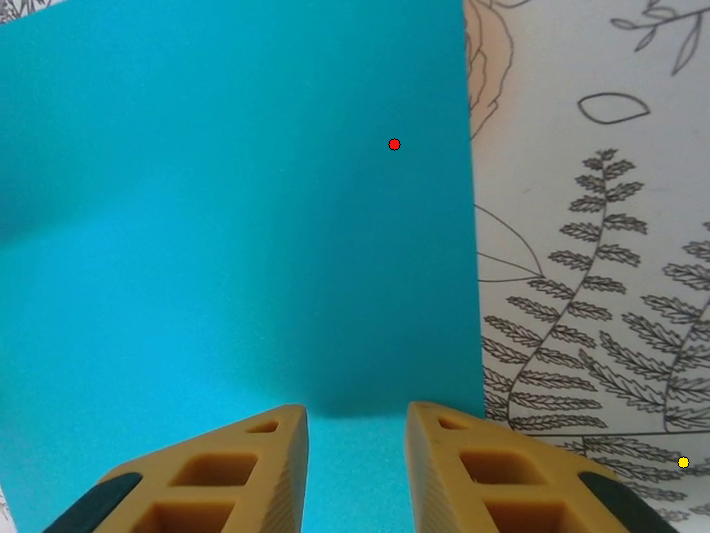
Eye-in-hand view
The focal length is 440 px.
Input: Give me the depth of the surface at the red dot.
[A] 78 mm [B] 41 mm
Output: A
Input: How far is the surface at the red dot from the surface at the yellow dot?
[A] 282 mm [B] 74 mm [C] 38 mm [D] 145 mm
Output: B
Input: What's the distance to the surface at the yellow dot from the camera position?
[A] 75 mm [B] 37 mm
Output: A
